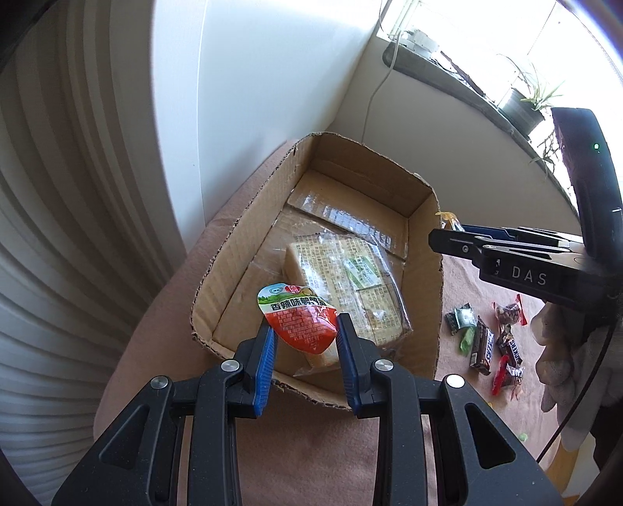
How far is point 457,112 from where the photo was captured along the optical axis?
472 millimetres

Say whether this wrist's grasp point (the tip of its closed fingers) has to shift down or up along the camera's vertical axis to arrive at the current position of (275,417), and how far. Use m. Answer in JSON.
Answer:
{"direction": "down", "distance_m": 0.087}

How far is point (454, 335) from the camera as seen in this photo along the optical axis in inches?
9.33

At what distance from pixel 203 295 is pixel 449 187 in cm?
78.1

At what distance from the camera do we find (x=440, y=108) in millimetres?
486

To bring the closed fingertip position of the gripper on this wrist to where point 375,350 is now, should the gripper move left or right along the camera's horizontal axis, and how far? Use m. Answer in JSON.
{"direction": "right", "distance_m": 0.027}

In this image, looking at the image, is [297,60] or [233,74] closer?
[233,74]

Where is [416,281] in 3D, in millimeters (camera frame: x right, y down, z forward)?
(110, 23, 222)

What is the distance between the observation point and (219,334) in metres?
0.17

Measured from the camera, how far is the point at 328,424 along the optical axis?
0.16 metres

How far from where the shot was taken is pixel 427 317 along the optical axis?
181 millimetres

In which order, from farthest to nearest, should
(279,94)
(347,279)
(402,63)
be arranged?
(402,63)
(279,94)
(347,279)

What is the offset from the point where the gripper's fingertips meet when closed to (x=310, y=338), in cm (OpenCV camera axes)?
(0.2, 0.1, -2.7)

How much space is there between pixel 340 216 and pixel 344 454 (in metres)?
0.24

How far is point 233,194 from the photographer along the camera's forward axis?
0.25m

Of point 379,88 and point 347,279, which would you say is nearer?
point 347,279

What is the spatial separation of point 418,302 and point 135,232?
0.31 meters

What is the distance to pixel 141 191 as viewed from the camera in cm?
14.0

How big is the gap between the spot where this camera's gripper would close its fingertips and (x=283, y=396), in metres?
0.08

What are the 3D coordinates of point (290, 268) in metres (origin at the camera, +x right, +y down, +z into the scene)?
(-0.013, 0.008, 0.191)

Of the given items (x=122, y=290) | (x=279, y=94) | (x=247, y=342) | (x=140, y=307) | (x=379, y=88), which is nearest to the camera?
(x=247, y=342)

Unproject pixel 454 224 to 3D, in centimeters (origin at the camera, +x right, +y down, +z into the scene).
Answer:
(11.6, -2.7, 16.2)

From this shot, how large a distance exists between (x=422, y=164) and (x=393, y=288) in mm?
618

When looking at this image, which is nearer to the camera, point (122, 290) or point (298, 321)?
point (298, 321)

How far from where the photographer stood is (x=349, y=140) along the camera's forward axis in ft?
0.83

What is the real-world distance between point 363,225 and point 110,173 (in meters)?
0.26

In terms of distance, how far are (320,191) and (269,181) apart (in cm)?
10.1
